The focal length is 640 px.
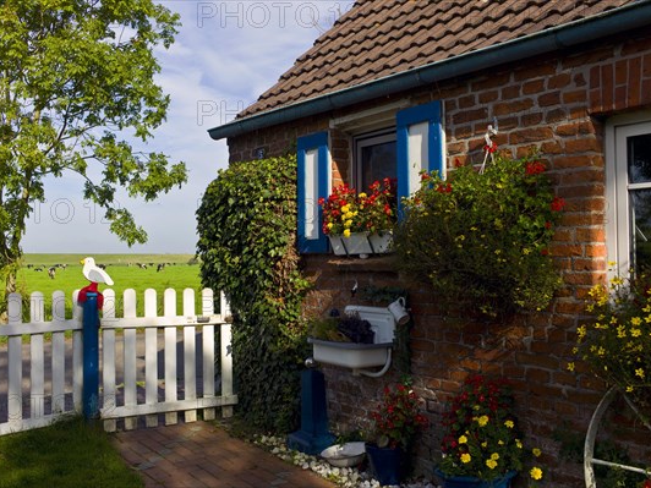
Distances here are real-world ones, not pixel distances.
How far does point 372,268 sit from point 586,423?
2.08 metres

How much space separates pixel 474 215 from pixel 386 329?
156 centimetres

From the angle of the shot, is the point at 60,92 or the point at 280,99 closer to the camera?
the point at 280,99

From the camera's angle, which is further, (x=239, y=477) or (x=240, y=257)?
(x=240, y=257)

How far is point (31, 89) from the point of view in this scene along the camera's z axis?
520 inches

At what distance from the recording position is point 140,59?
1415 cm

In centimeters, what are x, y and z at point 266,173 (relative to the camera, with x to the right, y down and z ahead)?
(-58, -69, 623)

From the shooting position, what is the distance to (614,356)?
10.6 feet

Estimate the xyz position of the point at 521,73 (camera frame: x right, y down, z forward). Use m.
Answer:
(1.29, -1.12, 4.22)

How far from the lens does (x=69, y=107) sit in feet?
45.5

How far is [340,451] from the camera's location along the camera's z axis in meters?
5.17

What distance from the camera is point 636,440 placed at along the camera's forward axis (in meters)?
3.58

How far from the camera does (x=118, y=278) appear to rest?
33.7m

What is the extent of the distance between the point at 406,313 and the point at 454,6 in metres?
2.67

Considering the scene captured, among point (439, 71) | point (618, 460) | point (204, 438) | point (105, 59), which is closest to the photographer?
point (618, 460)

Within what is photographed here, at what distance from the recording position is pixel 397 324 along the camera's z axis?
5047mm

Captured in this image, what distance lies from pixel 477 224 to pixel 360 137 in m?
2.28

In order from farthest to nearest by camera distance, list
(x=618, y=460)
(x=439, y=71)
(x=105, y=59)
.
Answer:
(x=105, y=59) > (x=439, y=71) > (x=618, y=460)

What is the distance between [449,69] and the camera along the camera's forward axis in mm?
4532

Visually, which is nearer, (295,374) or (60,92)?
(295,374)

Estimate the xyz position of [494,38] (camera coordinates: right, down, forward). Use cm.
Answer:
(116, -140, 439)

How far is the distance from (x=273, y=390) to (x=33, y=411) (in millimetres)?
2182
